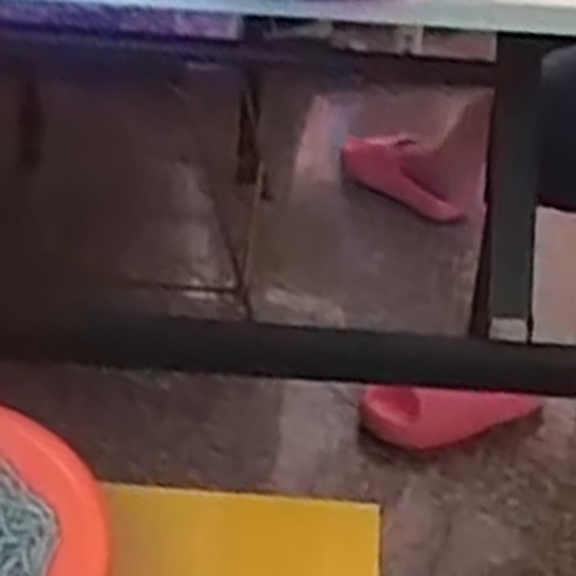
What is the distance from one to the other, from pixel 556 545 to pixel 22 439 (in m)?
0.864

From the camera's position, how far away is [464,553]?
3.994 ft

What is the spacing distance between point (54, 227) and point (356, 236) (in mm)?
519

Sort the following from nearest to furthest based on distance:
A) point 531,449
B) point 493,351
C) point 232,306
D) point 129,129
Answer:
point 493,351 → point 531,449 → point 232,306 → point 129,129

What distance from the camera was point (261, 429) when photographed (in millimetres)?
1370

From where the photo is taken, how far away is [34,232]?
2014 millimetres

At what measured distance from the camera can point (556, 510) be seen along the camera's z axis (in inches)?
51.04

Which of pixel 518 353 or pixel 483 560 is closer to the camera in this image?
pixel 518 353

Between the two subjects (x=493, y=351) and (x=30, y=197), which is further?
(x=30, y=197)

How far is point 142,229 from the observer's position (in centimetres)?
196.7

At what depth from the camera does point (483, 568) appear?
1202mm

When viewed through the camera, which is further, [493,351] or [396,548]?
[396,548]

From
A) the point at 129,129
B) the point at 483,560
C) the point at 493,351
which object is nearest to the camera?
the point at 493,351

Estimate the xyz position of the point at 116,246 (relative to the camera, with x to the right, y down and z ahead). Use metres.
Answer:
(-0.284, -0.069, 1.997)

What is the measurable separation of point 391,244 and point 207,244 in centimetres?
31.6

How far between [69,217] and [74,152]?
0.144 metres

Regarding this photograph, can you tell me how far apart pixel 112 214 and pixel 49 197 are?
0.106 m

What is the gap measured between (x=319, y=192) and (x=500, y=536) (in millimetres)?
711

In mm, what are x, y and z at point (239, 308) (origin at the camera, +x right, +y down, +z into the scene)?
(-64, 27, 1579)

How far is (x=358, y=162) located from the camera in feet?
5.962

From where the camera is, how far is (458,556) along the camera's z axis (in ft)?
3.974

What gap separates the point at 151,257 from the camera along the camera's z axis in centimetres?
198.4

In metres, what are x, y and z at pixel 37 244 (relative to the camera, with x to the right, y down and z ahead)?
(-0.420, -0.073, 2.028)
